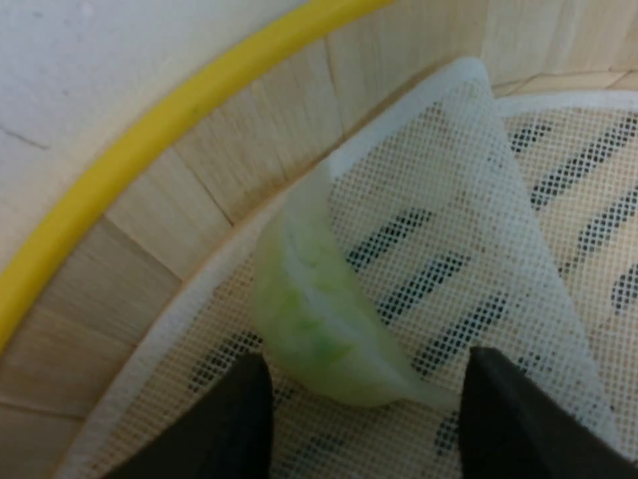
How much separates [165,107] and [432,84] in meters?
0.06

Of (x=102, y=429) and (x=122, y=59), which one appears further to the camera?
(x=102, y=429)

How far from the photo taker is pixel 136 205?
4.35 inches

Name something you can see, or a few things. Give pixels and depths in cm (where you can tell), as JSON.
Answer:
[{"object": "white mesh liner", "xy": [479, 219]}, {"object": "pale green dumpling", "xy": [317, 326], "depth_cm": 12.2}]

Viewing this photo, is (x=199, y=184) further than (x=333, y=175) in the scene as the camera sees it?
No

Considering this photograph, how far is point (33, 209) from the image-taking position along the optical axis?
105mm

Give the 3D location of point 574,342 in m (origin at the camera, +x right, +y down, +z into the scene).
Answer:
(0.053, 0.021, 0.122)

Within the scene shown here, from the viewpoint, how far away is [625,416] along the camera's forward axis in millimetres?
117

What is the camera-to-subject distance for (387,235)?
0.14m

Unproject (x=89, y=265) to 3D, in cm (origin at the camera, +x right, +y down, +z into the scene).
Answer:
(-4.0, 0.5, 10.9)

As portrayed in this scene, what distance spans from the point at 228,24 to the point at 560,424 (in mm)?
88

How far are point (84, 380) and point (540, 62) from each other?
0.12 m

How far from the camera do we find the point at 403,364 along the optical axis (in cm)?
12.4

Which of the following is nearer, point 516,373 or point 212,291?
point 516,373

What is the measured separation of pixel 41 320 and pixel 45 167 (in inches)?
1.03

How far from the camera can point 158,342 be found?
135 mm

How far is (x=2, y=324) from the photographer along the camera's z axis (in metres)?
0.10

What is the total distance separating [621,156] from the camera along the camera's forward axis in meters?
0.14
